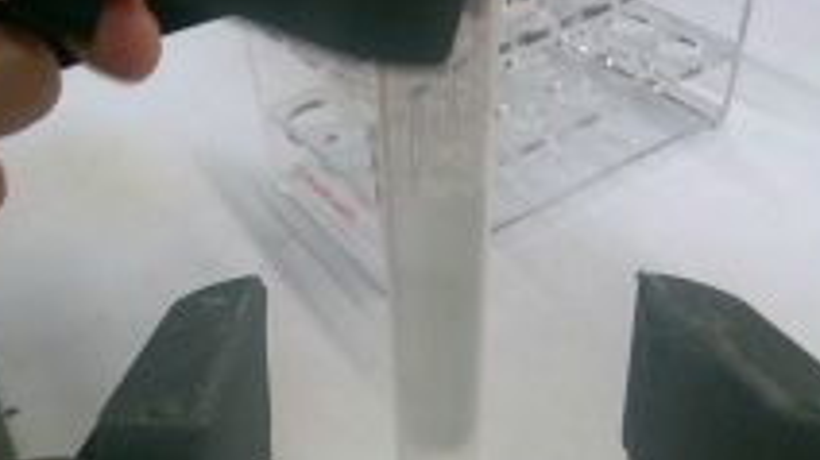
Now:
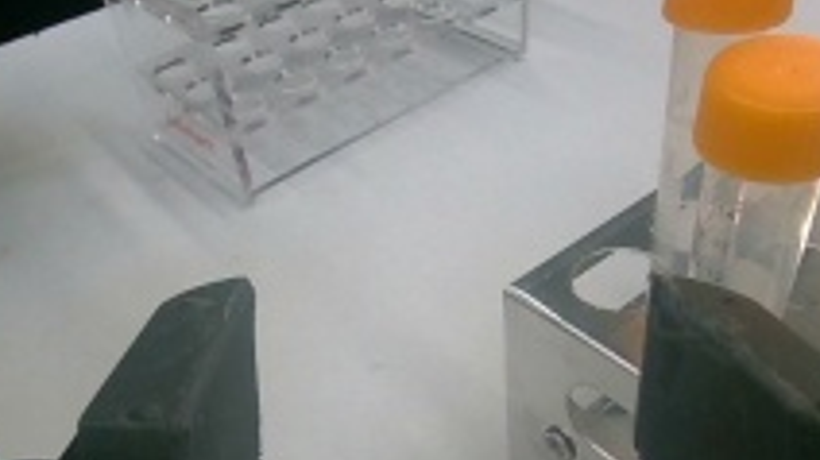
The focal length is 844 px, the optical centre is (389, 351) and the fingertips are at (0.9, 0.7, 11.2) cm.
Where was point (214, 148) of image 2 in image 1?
[351, 216]
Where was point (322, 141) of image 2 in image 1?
[478, 211]
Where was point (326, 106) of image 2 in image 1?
[487, 171]
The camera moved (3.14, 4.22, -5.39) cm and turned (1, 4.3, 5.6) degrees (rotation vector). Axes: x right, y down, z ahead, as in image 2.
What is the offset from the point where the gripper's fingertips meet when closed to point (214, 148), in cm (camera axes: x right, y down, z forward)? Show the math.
Match in image 1: (351, 216)
Lens distortion: small
Corrected for the turn = (351, 216) rotated by (-1, -4.3, -5.6) degrees = (275, 238)
Parallax in y = 238 - 148 = 90 px
Pixels from centre = 238 - 351 = -113 px
Depth = (focal length * move down - pixels from centre * move ahead) / parallax = (844 * 4.22 - (-113) * (-5.39)) / 90 = (3561.68 - 609.07) / 90 = 2952.61 / 90 = 32.8 cm
Right of the camera = (x - centre x) * depth / focal length = (214 - 389) * 32.8 / 844 = -6.8 cm
Down from the camera = (y - centre y) * depth / focal length = (148 - 351) * 32.8 / 844 = -7.9 cm
From the fingertips = (right, down, depth) - fingertips = (-6.8, -7.9, 32.8) - (0.9, 0.7, 11.2) = (-7.7, -8.6, 21.6) cm
Between the fingers? no
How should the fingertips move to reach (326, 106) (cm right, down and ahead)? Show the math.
Match in image 1: (487, 171)
Lens distortion: small
Corrected for the turn = (487, 171) rotated by (-1, -4.3, -5.6) degrees = (406, 182)
Parallax in x = 406 - 326 = 80 px
Pixels from centre = 406 - 389 = 17 px
Depth = (focal length * move right - pixels from centre * move ahead) / parallax = (844 * 3.14 - 17 * (-5.39)) / 80 = (2650.16 - (-91.63)) / 80 = 2741.79 / 80 = 34.3 cm
Right of the camera = (x - centre x) * depth / focal length = (326 - 389) * 34.3 / 844 = -2.6 cm
Down from the camera = (y - centre y) * depth / focal length = (106 - 351) * 34.3 / 844 = -10.0 cm
From the fingertips = (right, down, depth) - fingertips = (-2.6, -10.0, 34.3) - (0.9, 0.7, 11.2) = (-3.5, -10.7, 23.1) cm
Between the fingers? no
